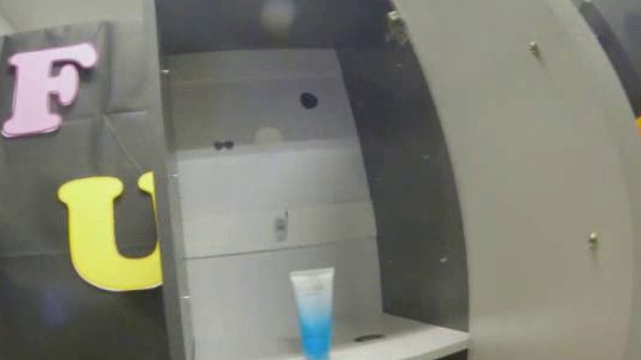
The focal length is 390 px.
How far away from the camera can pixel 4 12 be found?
176.9 cm

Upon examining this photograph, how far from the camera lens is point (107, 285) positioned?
2.476ft

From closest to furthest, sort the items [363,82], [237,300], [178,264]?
[178,264] → [237,300] → [363,82]

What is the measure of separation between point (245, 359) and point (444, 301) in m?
0.306

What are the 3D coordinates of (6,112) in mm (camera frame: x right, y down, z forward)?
(-877, -246, 801)

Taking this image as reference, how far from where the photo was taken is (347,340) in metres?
0.551

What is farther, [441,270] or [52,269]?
[52,269]

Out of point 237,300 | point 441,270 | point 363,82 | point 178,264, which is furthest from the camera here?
point 363,82

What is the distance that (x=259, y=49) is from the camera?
0.787 m

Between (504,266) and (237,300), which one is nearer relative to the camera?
(504,266)

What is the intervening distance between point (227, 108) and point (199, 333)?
0.497 metres

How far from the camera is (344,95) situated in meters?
0.826

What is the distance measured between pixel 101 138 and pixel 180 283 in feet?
2.362

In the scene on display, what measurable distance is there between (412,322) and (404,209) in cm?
21.4

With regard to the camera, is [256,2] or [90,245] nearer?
[256,2]

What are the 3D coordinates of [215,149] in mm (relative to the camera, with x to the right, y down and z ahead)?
(-198, -68, 705)

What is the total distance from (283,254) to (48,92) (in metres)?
0.856

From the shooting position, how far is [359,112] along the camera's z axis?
0.780m

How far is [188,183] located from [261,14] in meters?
0.376

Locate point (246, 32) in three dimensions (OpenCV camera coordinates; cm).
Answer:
(-12.5, -32.8, 68.6)

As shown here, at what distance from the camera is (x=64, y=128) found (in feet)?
2.791

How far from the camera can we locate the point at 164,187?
14.24 inches

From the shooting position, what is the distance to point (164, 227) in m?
0.353
